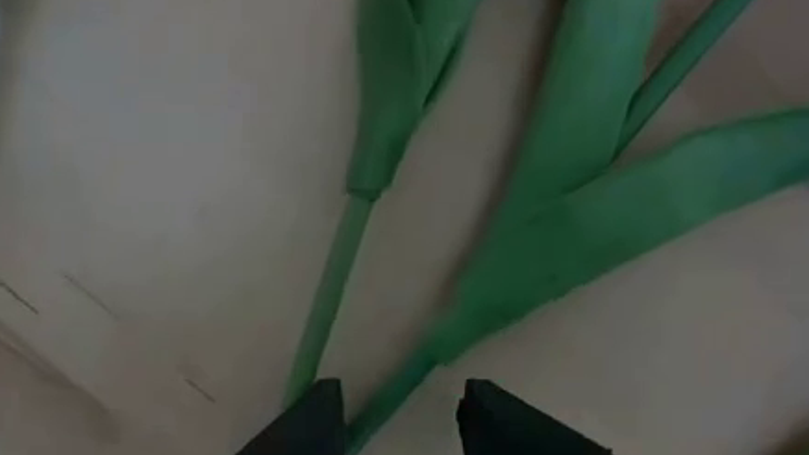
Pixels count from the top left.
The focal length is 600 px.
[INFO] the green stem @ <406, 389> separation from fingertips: 0.1in
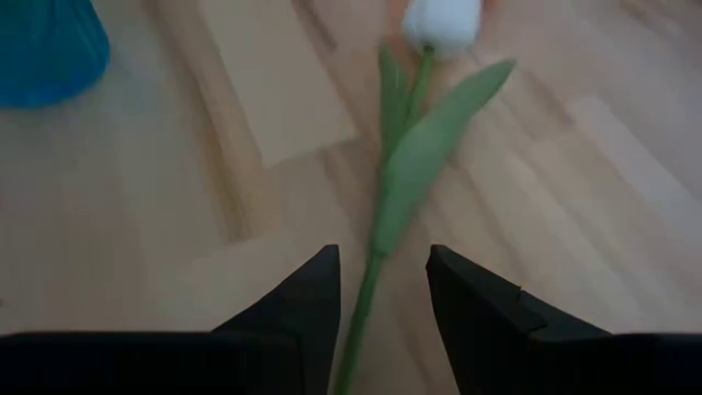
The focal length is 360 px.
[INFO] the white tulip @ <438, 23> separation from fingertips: 4.3in
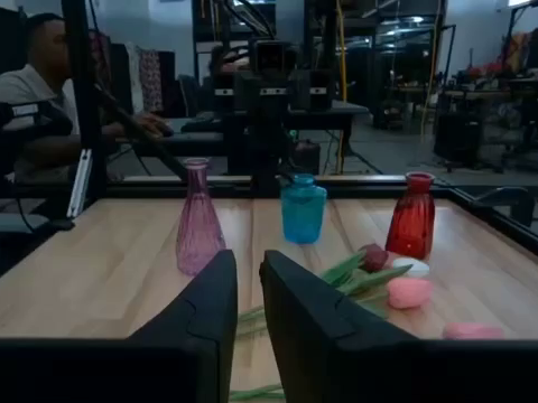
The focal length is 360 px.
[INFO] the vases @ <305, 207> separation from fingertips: 16.6in
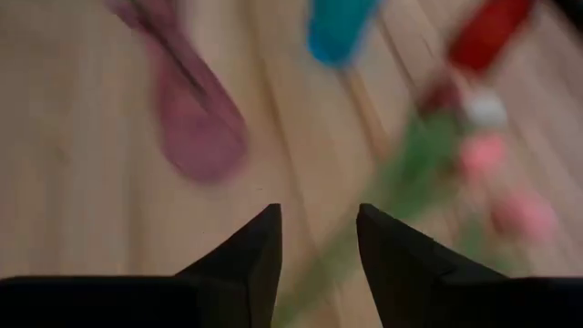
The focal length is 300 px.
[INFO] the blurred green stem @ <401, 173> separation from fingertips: 6.3in
